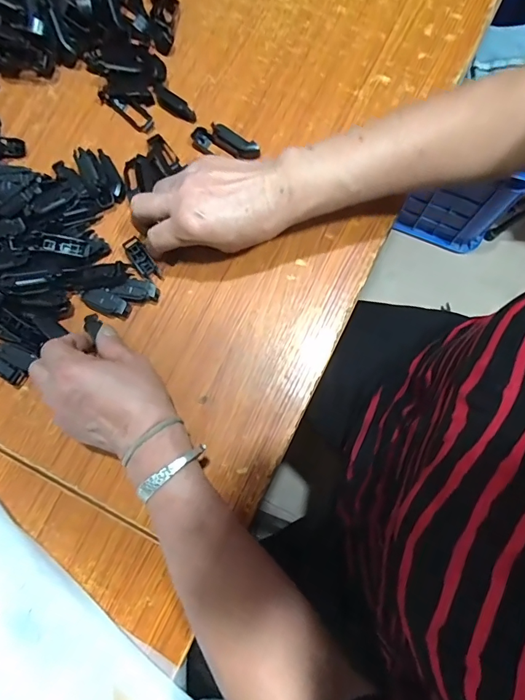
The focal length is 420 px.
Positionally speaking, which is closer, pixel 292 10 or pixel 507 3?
pixel 292 10

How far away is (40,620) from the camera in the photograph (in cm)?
34.5

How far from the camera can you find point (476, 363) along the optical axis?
265mm

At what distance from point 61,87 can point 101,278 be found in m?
0.239

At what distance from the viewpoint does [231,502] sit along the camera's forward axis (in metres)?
0.361

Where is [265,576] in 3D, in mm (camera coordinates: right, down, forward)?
(2, 157, 292)

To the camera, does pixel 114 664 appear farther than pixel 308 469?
No

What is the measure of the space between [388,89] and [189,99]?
7.98 inches

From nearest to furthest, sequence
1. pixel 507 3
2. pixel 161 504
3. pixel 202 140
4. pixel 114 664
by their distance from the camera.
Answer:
pixel 161 504 < pixel 114 664 < pixel 202 140 < pixel 507 3

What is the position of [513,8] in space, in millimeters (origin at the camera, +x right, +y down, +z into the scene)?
(486, -661, 815)

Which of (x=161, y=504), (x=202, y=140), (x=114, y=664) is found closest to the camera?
(x=161, y=504)

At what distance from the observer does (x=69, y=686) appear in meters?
0.337

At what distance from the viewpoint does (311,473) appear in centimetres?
91.9

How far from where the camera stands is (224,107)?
1.419 feet

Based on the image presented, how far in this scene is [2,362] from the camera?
1.243ft

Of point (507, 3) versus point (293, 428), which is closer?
point (293, 428)

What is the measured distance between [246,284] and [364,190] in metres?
0.134

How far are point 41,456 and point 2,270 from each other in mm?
167

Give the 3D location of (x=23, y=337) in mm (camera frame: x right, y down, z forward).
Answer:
(-213, -11, 374)

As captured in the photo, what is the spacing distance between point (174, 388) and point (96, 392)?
0.290ft

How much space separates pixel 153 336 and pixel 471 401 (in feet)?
0.907

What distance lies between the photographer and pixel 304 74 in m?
0.434

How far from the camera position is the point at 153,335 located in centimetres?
40.1
